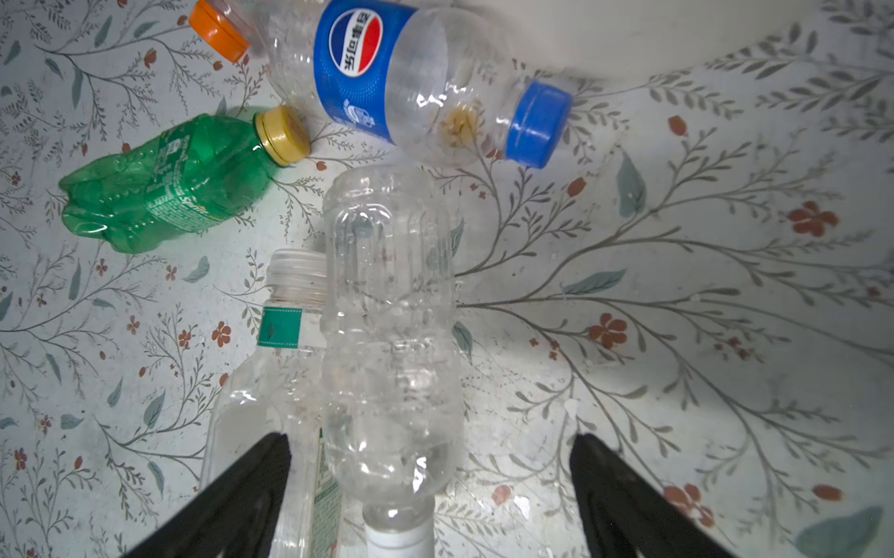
**Question:** Compared with the blue-capped bottle at x=408, y=72, is the green bottle at x=156, y=192 down or up in the picture?
**Answer:** down

**Question:** which way to slide the green bottle at x=156, y=192 so it lines up with the gripper, left or right in the photo?
**Answer:** right

**Question:** Pick the green bottle at x=156, y=192 as your reference: is the blue-capped bottle at x=408, y=72 to the left or to the right in the frame?
**Answer:** right

